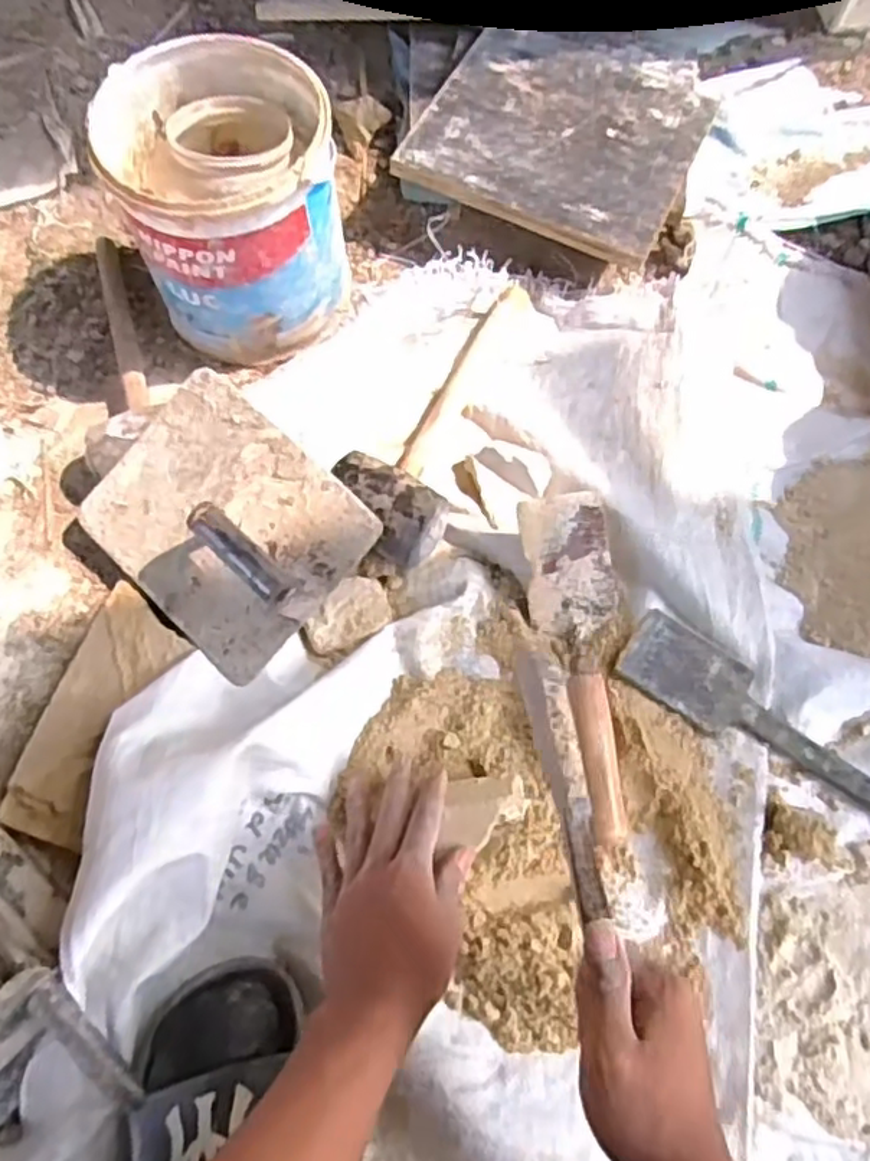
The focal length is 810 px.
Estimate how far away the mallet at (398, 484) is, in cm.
70.4
